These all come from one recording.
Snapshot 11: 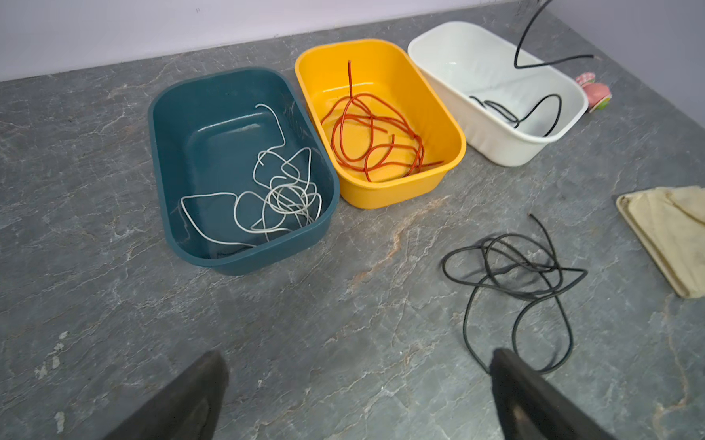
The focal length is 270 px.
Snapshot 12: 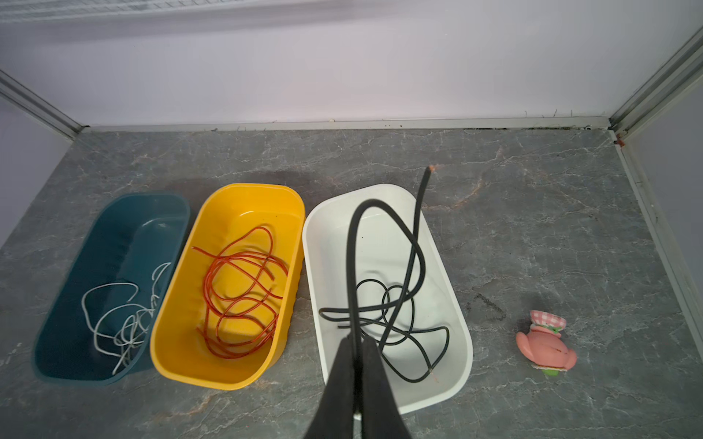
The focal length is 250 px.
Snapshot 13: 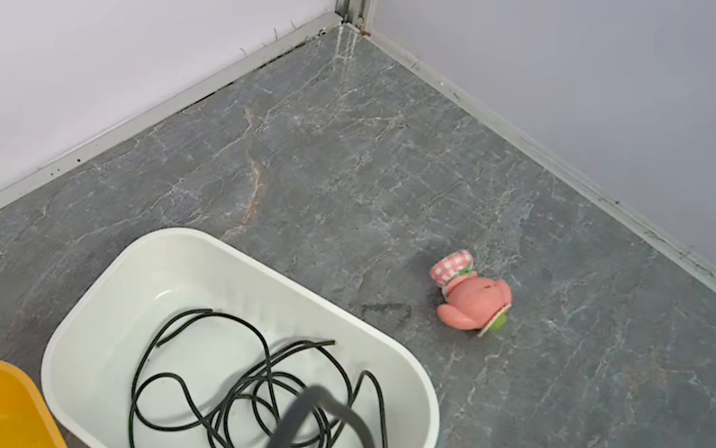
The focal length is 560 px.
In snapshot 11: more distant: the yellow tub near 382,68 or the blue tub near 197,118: yellow tub
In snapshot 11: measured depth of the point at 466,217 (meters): 0.342
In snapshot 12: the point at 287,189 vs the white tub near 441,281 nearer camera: white tub near 441,281
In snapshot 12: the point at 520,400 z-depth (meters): 0.288
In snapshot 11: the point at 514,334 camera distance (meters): 0.271
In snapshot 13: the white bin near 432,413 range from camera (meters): 0.364
